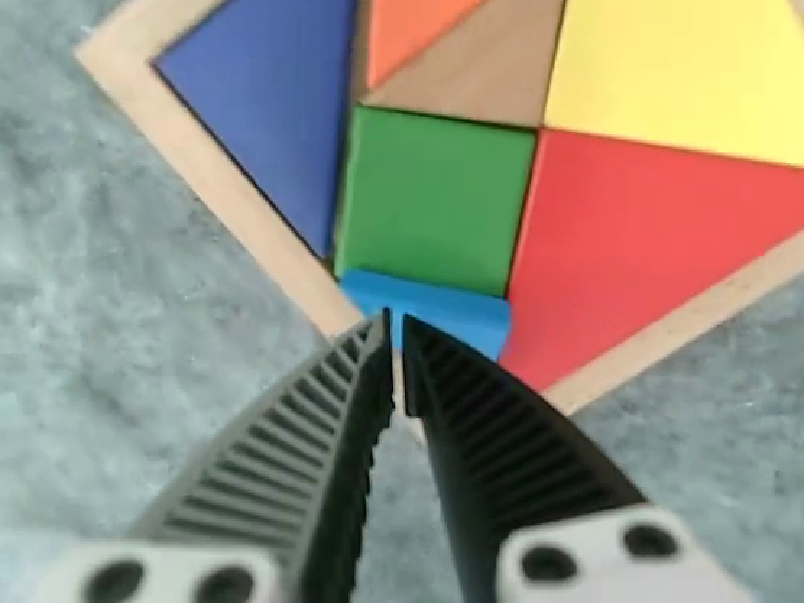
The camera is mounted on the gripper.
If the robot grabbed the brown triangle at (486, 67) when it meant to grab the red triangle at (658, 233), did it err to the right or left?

Left

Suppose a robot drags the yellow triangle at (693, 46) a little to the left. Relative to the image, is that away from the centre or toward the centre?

Toward the centre

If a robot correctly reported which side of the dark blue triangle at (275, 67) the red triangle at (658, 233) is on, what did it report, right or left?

Right

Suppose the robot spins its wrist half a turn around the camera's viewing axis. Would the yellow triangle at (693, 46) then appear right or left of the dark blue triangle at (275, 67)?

Left

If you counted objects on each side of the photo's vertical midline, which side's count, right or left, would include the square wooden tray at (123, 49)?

Left

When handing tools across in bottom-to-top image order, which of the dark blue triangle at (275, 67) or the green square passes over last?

The dark blue triangle

